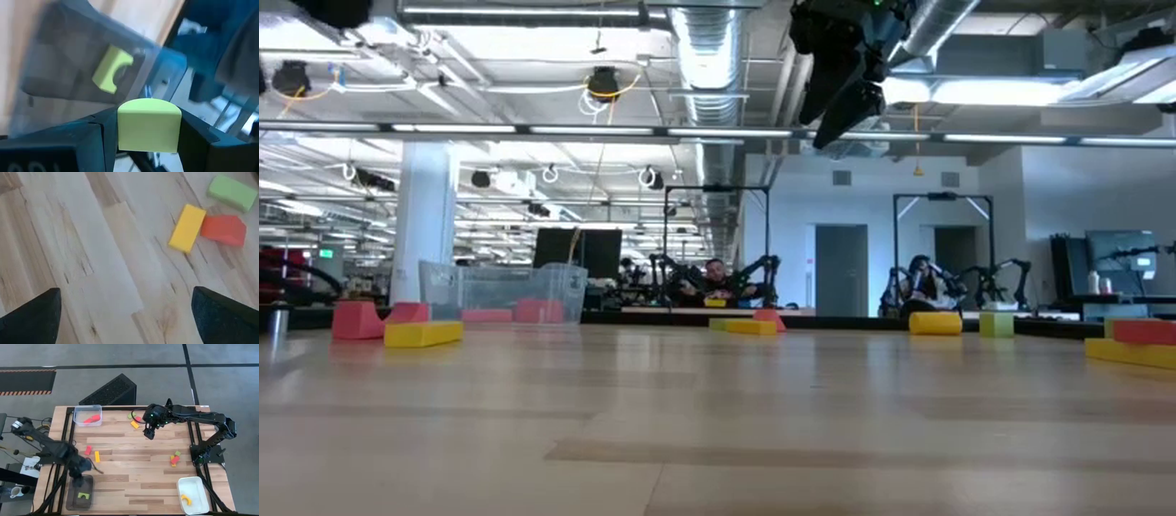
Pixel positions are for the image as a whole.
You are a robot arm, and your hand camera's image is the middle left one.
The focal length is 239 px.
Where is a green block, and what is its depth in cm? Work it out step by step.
Position in the image: (233, 192)
Opposite edges: (211, 183), (253, 202)
Size in pixels = √((253 - 211)² + (202 - 183)²) = 46 px
True size ≈ 6.2 cm
Distance from the camera = focal length × true size / size in pixels = 239 × 6.2 / 46 = 32.2 cm
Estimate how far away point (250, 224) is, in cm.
32.6
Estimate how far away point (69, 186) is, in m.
0.351
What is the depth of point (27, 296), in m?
0.323
